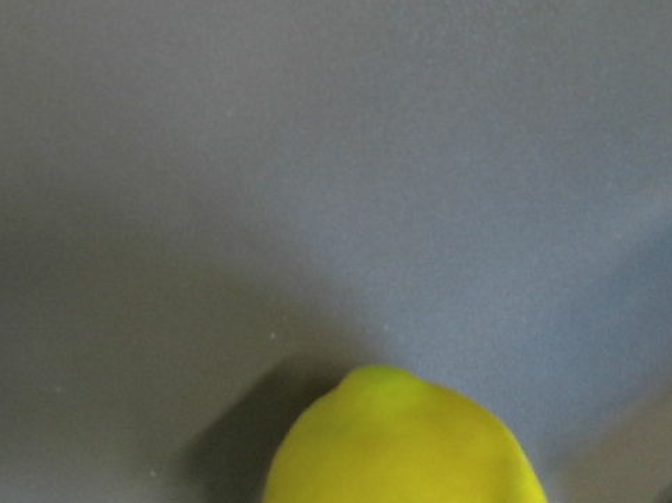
The 3D distance between the spot at (298, 363) and the spot at (555, 163) comes to 0.084 meters.
Measured from the camera, the spot at (644, 382) is 0.189 meters away.
Measured from the camera, the spot at (281, 363) is 0.162 meters away.
The straight-line distance between the spot at (281, 363) and the spot at (668, 471) is 0.125 meters.
The range offset of the spot at (668, 471) beyond the spot at (298, 363) is 0.035 meters.
The z-distance from the camera to the spot at (159, 67) is 0.140 meters.
The spot at (208, 356) has a depth from the camera of 0.157 meters.
The distance between the camera and the spot at (555, 163) comes out to 0.167 meters.
